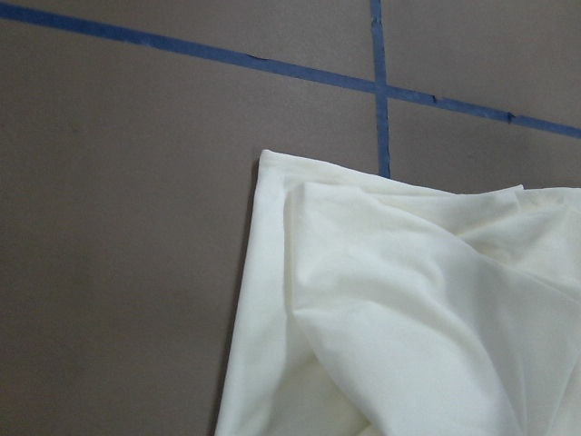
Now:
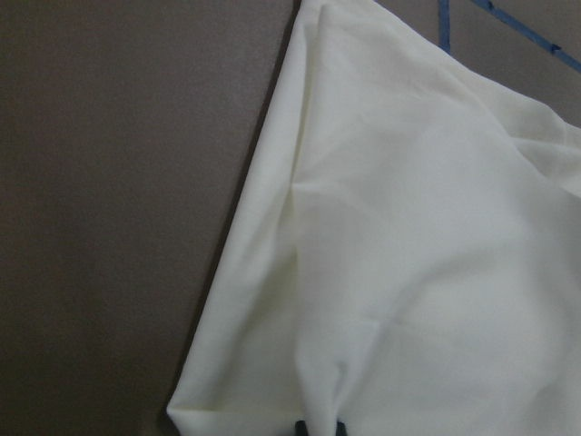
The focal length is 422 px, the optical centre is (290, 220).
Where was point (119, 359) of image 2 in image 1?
out of view
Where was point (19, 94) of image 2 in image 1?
out of view
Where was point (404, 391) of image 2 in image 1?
out of view
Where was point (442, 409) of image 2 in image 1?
out of view
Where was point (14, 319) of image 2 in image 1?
out of view
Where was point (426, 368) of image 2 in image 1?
out of view
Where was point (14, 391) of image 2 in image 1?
out of view
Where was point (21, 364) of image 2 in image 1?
out of view
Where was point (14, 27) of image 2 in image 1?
out of view
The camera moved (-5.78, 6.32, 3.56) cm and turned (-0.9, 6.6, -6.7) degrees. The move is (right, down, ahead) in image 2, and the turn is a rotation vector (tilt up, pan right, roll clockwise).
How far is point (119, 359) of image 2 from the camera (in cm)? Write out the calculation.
Same point in image 1: out of view, so can't triangulate
Depth by eye: about 13.8 cm
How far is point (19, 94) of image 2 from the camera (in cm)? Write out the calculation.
Same point in image 1: out of view, so can't triangulate
Depth by eye: about 13.7 cm
